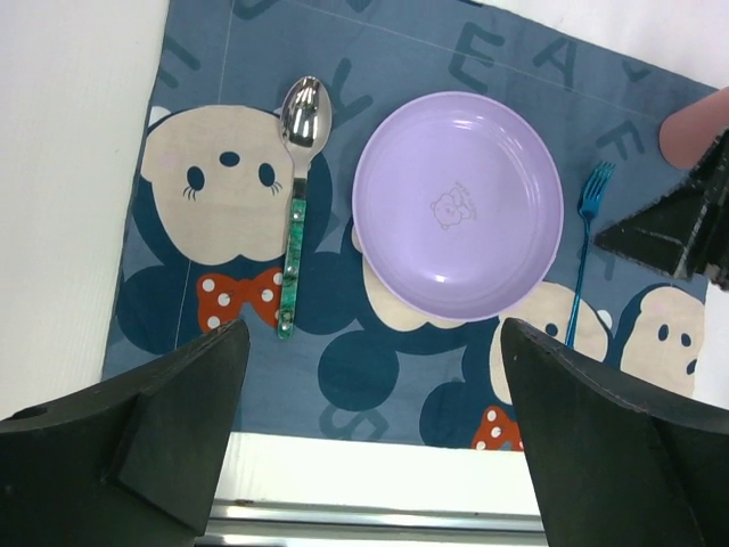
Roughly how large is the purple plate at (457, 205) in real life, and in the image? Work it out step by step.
Physical span ≈ 19.9 cm
Opposite edges: (458, 92), (458, 320)
Span in pixels = 320 - 92 = 228 px
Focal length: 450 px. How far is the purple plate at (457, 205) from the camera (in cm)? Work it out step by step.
Depth = focal length × physical span / span in pixels = 450 × 19.9 / 228 = 39.3 cm
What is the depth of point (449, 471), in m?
0.414
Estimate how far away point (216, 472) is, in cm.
12.2
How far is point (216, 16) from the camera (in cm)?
35.6
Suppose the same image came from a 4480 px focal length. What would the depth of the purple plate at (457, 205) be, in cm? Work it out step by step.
Depth = focal length × physical span / span in pixels = 4480 × 19.9 / 228 = 391.0 cm
